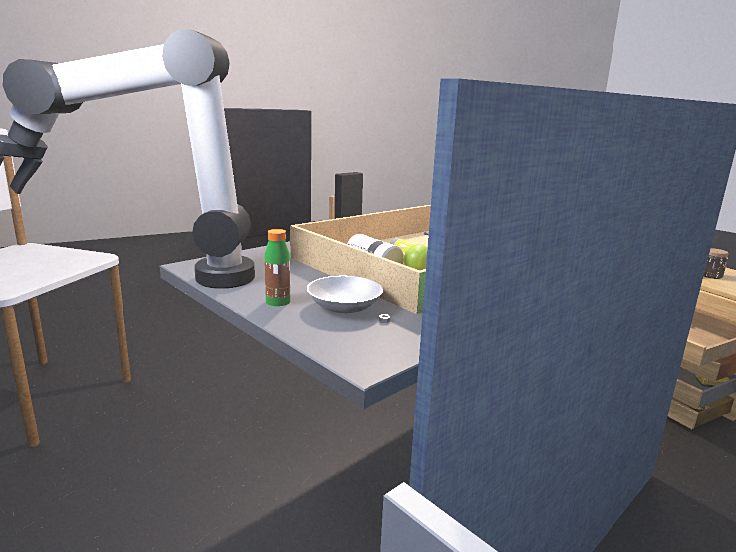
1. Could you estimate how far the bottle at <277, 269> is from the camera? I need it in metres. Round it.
The depth of the bottle at <277, 269> is 0.9 metres.
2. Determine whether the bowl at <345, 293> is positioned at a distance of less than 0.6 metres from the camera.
no
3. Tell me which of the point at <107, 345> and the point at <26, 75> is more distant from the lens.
Of the point at <107, 345> and the point at <26, 75>, the camera is farther from the point at <107, 345>.
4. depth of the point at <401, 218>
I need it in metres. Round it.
The picture puts the point at <401, 218> at a depth of 1.4 metres.
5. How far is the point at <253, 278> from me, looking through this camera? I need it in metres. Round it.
The scene depth at the point at <253, 278> is 1.0 metres.
